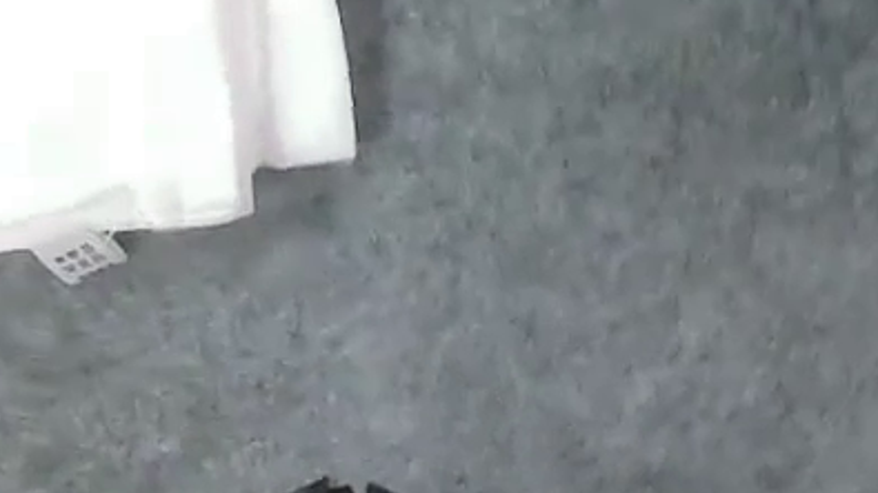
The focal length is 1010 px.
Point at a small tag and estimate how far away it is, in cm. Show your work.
Pixel: (78, 260)
Edges: (49, 268), (114, 238)
Span in pixels = sqrt((114 - 49)^2 + (268 - 238)^2) = 72 px
True span ≈ 1.4 cm
Depth = focal length * true span / span in pixels = 1010 * 1.4 / 72 = 19.6 cm
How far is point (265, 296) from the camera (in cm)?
20.4
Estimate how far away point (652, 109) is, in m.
0.196
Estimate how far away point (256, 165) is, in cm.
19.4
